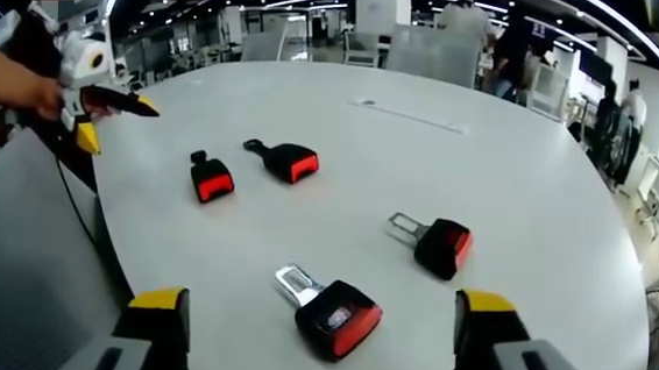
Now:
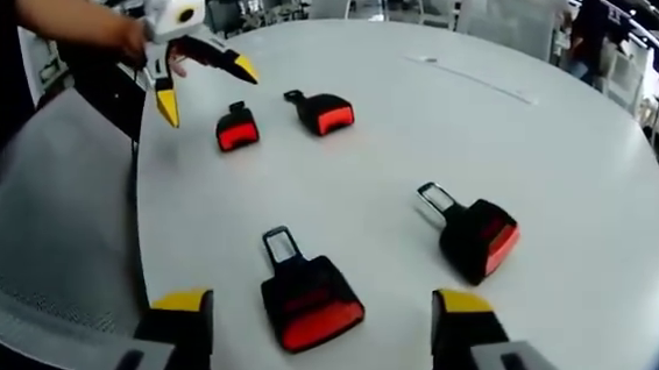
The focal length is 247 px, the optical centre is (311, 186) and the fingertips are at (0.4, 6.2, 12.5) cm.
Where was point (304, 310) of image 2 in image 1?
[337, 323]
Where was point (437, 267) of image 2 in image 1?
[416, 272]
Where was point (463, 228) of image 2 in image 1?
[431, 242]
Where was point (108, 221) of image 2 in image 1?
[83, 272]
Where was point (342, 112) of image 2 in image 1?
[310, 160]
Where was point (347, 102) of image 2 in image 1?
[312, 151]
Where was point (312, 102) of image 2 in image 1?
[277, 152]
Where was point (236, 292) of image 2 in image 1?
[265, 325]
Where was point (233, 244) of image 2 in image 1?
[246, 284]
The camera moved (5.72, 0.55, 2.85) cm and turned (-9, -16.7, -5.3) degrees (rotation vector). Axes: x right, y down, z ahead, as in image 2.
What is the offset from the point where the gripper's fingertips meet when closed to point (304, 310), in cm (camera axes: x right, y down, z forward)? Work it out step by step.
In image 1: (337, 323)
Lens distortion: significant, but it mostly cancels in the depth
With the camera's turn undone = (337, 323) rotated by (9, 16.7, 5.3) degrees = (398, 288)
Shift in x = 398 - 304 = 94 px
Pixels from centre = 398 - 311 = 87 px
Depth = (focal length * move right - pixels from centre * move ahead) / shift = (247 * 5.72 - 87 * 2.85) / 94 = (1412.84 - 247.95) / 94 = 1164.89 / 94 = 12.4 cm
Right of the camera ≈ -0.4 cm
Down from the camera ≈ 6.9 cm
From the fingertips = (right, down, depth) - fingertips = (-0.4, 6.9, 12.4) - (0.4, 6.2, 12.5) = (-0.8, 0.7, -0.1) cm
Between the fingers? yes
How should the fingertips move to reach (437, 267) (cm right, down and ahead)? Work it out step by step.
In image 1: (416, 272)
Lens distortion: significant, but it mostly cancels in the depth
With the camera's turn undone = (416, 272) rotated by (9, 16.7, 5.3) degrees = (499, 256)
Shift in x = 499 - 437 = 62 px
Pixels from centre = 499 - 311 = 188 px
Depth = (focal length * move right - pixels from centre * move ahead) / shift = (247 * 5.72 - 188 * 2.85) / 62 = (1412.84 - 535.8) / 62 = 877.04 / 62 = 14.1 cm
Right of the camera ≈ 8.3 cm
Down from the camera ≈ 5.3 cm
From the fingertips = (right, down, depth) - fingertips = (8.3, 5.3, 14.1) - (0.4, 6.2, 12.5) = (7.9, -0.9, 1.6) cm
Between the fingers? no
